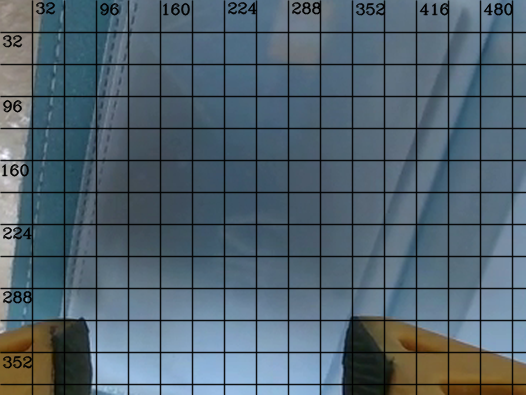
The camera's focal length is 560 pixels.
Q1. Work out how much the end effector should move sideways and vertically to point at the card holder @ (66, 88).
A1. Left 27 mm, up 36 mm.

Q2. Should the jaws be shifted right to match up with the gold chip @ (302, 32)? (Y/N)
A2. Y.

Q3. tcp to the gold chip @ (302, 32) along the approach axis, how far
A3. Approx. 24 mm.

